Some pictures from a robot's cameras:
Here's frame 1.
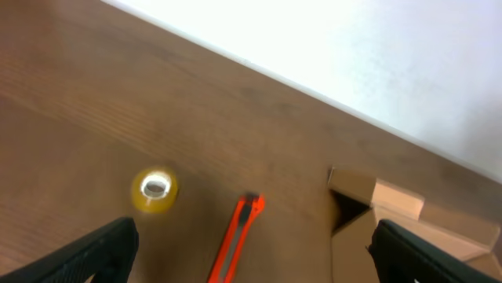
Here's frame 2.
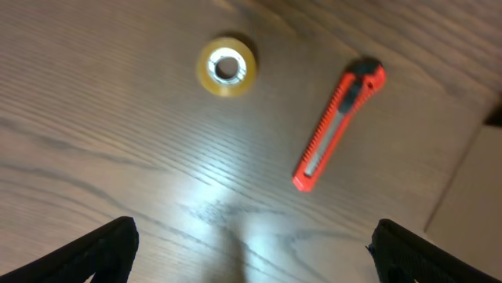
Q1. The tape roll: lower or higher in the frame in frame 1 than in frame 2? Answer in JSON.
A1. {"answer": "lower"}

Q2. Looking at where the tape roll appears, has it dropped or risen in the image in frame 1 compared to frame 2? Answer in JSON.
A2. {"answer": "dropped"}

